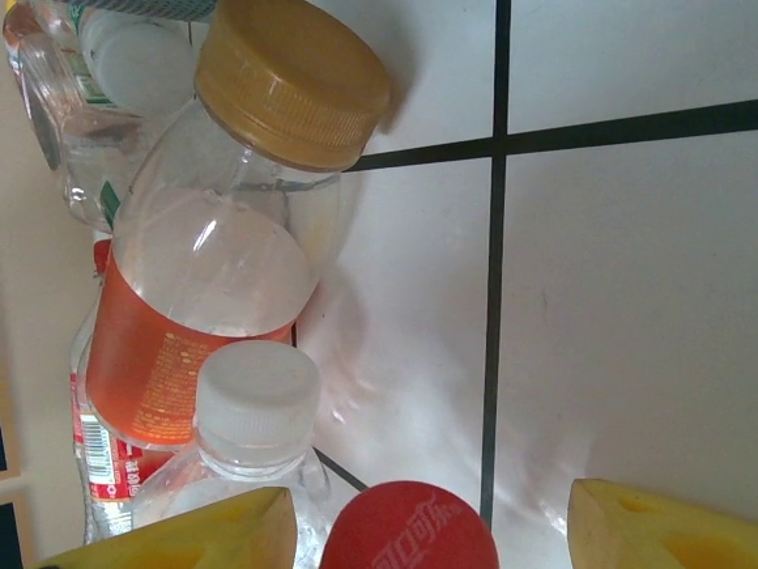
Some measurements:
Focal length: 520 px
[request] camera fixed. does the white cap at (256, 402) move left or right to get centred horizontally?
[reply] Right
[request] would the white cap at (256, 402) travel farther from the camera or closer to it on its way to the red cap at (411, 561)?
[reply] Closer
[request] What horizontal direction, left or right, takes the red cap at (411, 561) to the white cap at (256, 402) in this picture?
[reply] Left
[request] Is the red cap at (411, 561) down or up from the white cap at (256, 402) as it appears in the image?
[reply] Down
